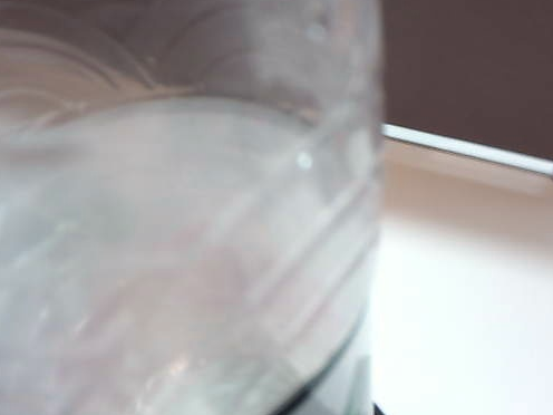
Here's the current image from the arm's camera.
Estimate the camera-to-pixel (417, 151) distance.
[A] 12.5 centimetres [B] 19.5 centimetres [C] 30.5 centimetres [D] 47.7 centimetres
D

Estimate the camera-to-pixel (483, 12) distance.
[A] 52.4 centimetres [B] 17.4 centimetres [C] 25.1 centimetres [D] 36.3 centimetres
D

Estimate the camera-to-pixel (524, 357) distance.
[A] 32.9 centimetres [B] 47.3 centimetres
A

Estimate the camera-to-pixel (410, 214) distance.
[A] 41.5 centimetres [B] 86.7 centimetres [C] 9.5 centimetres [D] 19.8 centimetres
A

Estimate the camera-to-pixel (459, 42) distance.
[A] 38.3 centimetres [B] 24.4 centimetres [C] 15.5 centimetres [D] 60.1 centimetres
A

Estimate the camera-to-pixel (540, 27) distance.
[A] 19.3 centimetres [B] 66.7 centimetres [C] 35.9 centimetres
C

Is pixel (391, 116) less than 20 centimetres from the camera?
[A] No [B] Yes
A

